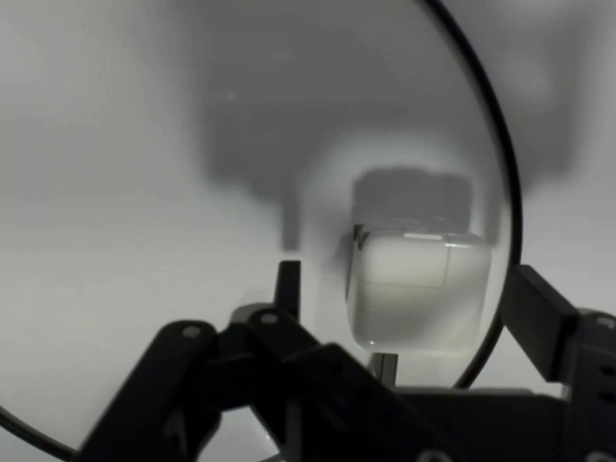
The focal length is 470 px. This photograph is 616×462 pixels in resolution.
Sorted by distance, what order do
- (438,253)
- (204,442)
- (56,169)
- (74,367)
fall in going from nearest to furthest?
(204,442)
(438,253)
(56,169)
(74,367)

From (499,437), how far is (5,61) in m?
0.19

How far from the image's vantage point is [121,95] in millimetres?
175

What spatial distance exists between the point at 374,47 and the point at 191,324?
119 millimetres

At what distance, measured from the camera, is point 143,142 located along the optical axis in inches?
7.05

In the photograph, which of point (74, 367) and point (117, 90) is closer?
point (117, 90)

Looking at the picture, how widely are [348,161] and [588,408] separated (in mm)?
122

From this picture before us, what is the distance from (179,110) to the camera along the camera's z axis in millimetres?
176

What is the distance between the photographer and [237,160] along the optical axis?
181 mm

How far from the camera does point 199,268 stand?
0.19 m

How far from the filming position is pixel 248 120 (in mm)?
178

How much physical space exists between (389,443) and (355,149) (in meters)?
0.13

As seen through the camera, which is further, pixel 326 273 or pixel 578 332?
pixel 326 273

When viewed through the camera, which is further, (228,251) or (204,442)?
(228,251)

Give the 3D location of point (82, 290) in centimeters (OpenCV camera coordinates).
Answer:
(-9.1, 2.4, 19.3)

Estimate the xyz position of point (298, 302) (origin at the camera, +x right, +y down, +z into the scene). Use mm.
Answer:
(-3, 20, 131)

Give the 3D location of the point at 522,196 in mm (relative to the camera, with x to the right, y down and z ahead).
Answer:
(86, -14, 187)

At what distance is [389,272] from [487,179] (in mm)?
61

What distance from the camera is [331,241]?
0.19 m

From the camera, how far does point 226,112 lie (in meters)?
0.18

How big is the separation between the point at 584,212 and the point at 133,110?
0.595ft

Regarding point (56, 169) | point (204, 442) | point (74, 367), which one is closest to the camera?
point (204, 442)

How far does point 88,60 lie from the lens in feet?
0.56
